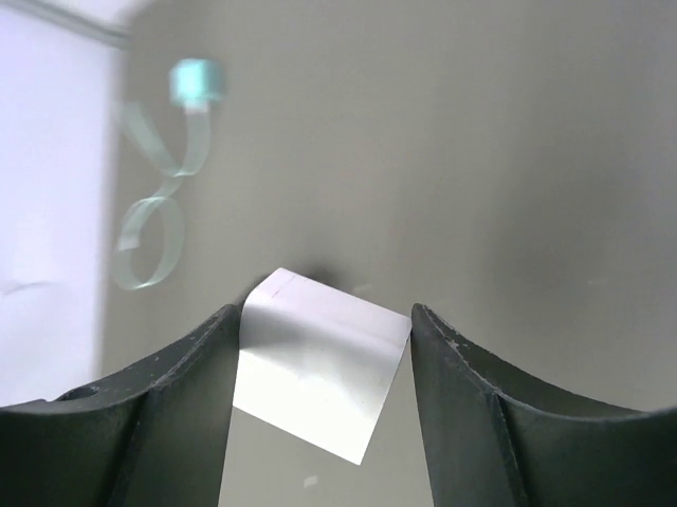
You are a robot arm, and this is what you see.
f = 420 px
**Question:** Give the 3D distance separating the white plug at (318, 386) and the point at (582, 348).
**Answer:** Best guess: 17.6 centimetres.

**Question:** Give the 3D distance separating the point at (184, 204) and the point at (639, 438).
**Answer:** Best guess: 55.7 centimetres.

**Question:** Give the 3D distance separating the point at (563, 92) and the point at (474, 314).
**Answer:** Best guess: 14.8 centimetres.

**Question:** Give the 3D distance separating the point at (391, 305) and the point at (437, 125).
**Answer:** Best guess: 13.9 centimetres.

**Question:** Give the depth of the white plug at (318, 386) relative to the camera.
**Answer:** It's about 13.7 centimetres away.

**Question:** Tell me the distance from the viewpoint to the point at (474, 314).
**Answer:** Looks like 27.8 centimetres.

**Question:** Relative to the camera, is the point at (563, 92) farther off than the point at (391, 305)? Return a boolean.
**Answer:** false

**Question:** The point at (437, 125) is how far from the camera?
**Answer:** I'd say 30.2 centimetres.

